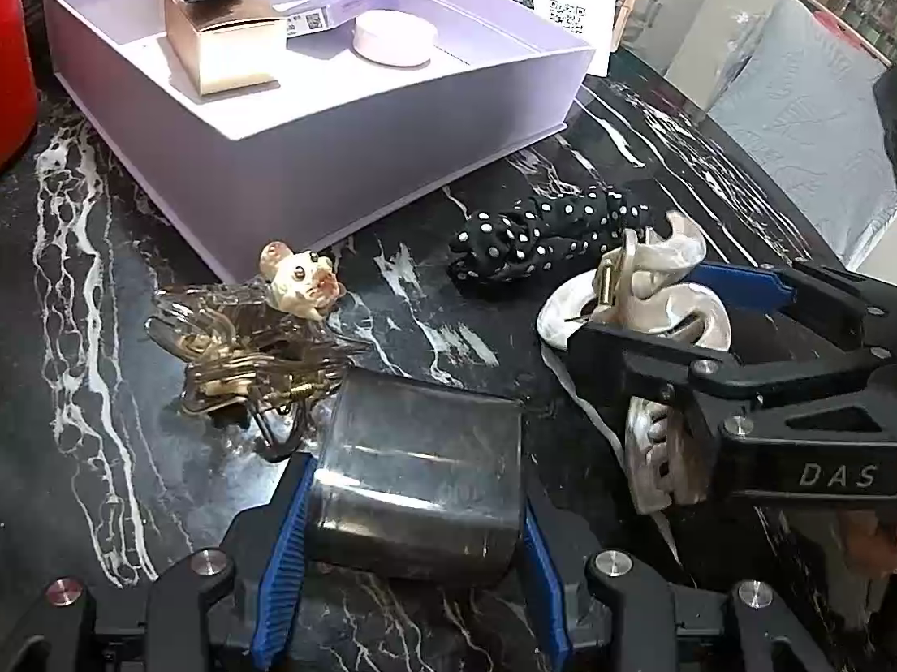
[request] To fix the centring error on the gold box at x=225, y=41, should the camera be rotated right or left?
[reply] Left
[request] If this photo were printed as a transparency, would the gold box at x=225, y=41 appear on the right or left when viewed face-down?
[reply] Right
